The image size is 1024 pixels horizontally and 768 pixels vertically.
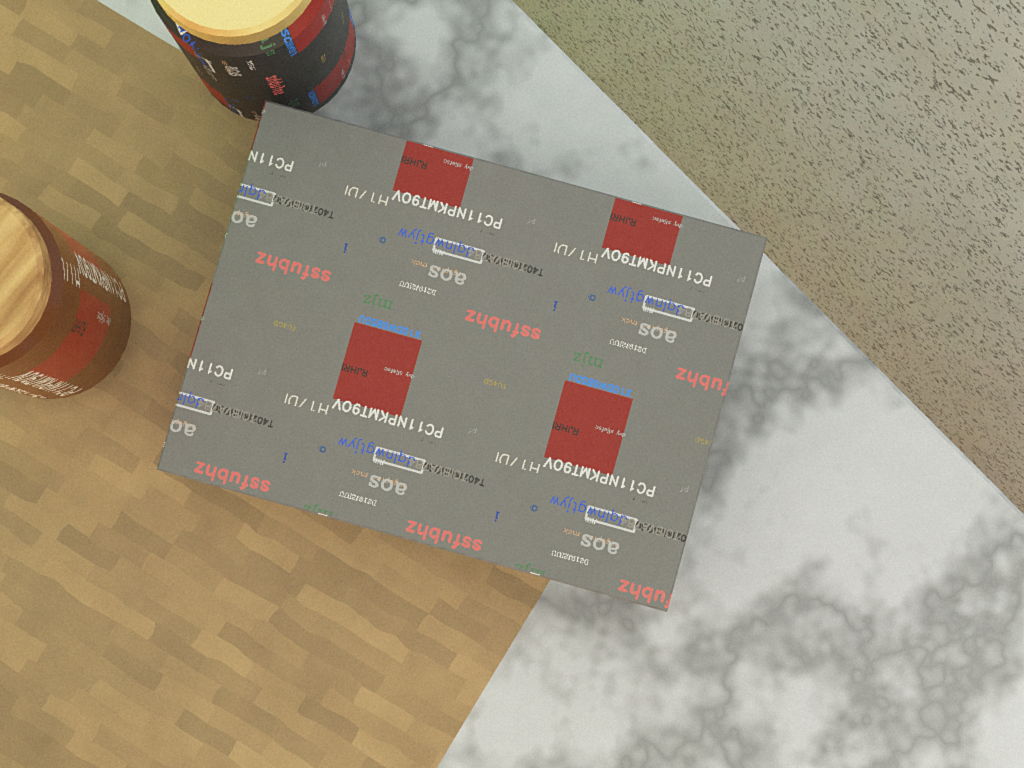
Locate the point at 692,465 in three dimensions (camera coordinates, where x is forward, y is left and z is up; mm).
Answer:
(737, -73, -33)

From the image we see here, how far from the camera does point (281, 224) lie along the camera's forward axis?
0.746 metres

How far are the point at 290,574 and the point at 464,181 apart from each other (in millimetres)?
188

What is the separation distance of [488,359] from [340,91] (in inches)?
6.09

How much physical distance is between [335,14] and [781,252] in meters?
0.676

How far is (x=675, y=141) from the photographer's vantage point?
4.404 ft

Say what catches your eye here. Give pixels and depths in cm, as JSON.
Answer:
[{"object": "box", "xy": [464, 355], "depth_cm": 74.1}]

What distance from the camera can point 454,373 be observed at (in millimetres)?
741

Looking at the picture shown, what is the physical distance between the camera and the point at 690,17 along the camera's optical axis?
1.079 metres

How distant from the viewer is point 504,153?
2.657ft

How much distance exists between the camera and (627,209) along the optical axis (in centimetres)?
74.6

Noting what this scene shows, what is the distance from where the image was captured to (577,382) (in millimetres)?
740

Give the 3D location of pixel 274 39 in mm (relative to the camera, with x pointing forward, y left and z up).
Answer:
(694, 90, 131)

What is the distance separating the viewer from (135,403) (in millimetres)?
800

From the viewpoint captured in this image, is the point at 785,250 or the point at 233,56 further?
the point at 785,250

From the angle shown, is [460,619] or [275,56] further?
[460,619]

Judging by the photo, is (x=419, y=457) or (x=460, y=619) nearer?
(x=419, y=457)

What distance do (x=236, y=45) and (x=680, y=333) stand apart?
0.209 metres
